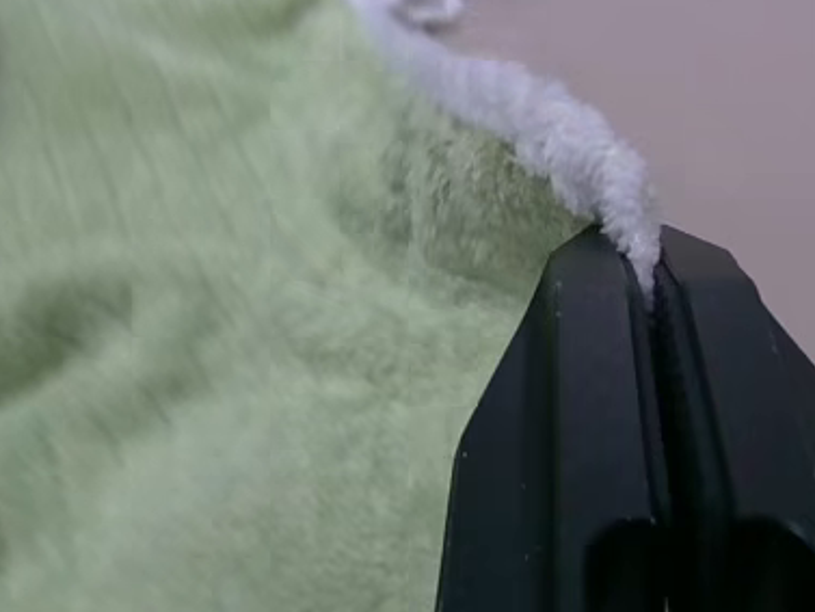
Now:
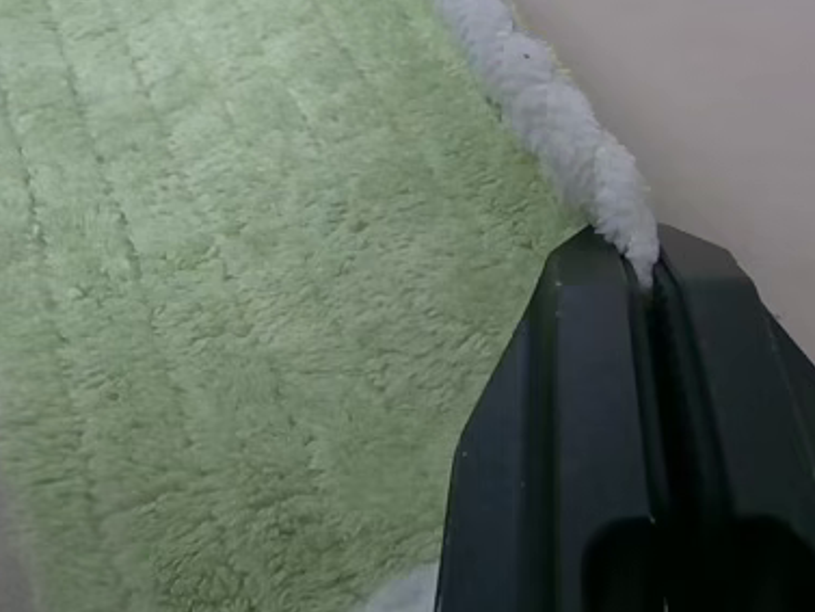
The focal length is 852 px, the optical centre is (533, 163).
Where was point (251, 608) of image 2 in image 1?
out of view
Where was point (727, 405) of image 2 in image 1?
on the gripper
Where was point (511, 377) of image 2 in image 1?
on the gripper
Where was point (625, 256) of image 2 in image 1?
on the gripper
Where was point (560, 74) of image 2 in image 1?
moved
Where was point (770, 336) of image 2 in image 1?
on the gripper
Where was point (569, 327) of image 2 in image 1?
on the gripper
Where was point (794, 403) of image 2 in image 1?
on the gripper
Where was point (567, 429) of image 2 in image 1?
on the gripper
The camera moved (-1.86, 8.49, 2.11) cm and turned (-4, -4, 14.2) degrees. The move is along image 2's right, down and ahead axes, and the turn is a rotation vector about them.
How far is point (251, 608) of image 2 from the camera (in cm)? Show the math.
Match in image 1: out of view, so can't triangulate
Estimated depth ~ 8.8 cm
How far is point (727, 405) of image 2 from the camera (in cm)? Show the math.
Match in image 1: it moves with the camera, so can't triangulate
Estimated depth ~ 6.3 cm
